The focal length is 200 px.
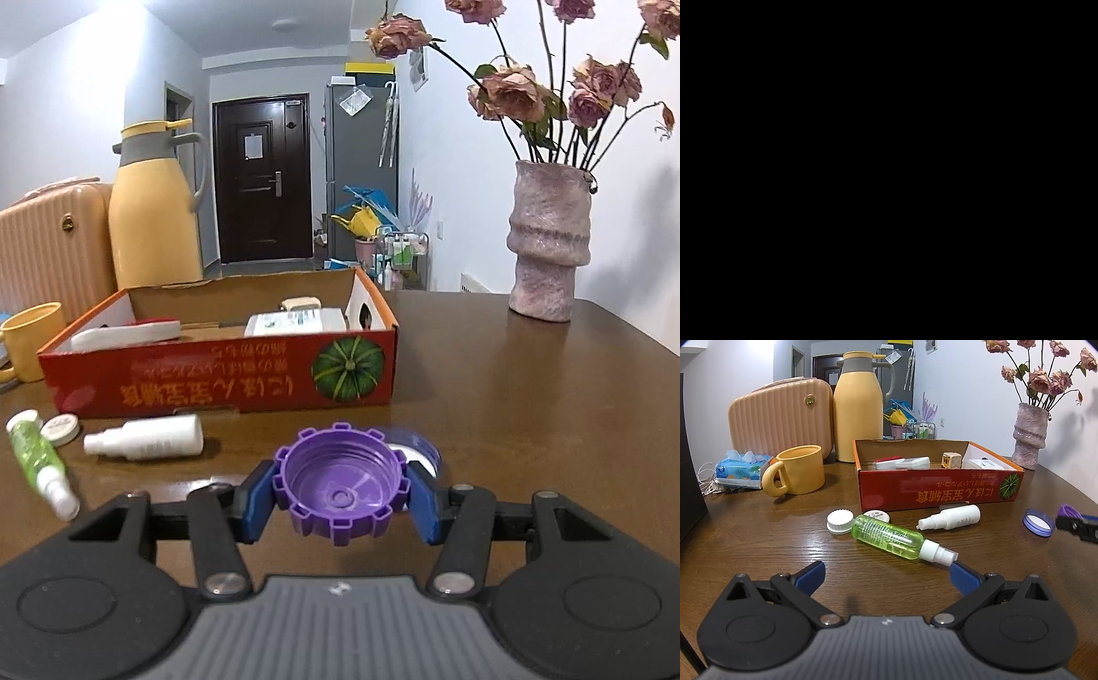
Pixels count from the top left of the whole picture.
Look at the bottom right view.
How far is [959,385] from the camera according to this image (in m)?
1.323

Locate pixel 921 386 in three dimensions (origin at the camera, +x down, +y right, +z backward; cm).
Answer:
(-173.8, 45.3, -221.3)

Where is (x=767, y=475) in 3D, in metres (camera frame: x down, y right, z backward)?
(-0.070, -0.215, -0.297)

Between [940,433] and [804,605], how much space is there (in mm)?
2103

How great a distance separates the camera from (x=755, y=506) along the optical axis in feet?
1.061

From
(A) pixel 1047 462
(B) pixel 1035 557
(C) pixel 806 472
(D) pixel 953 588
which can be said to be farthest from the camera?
(A) pixel 1047 462

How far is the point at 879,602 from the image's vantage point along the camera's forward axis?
0.180 metres

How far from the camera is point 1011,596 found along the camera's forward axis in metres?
0.081

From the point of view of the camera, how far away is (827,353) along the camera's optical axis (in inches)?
127.44

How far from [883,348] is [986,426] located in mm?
2302

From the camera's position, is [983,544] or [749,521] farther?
[749,521]

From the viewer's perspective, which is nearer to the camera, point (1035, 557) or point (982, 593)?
point (982, 593)

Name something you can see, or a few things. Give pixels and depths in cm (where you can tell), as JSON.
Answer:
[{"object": "green spray bottle", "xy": [889, 536], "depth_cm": 22.1}, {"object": "peach case", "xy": [782, 421], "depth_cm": 41.2}, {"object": "small round tin", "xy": [875, 515]}, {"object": "white ribbed cap", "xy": [839, 519], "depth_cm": 26.5}, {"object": "blue-rimmed lid", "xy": [1038, 521], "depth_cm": 29.2}, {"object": "yellow thermos jug", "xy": [857, 411], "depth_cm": 44.6}]

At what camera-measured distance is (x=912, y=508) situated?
31.7cm

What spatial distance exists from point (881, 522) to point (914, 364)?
312.5 centimetres

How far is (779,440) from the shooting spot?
437 mm

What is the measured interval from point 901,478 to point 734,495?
0.403 m

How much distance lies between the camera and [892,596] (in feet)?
0.610
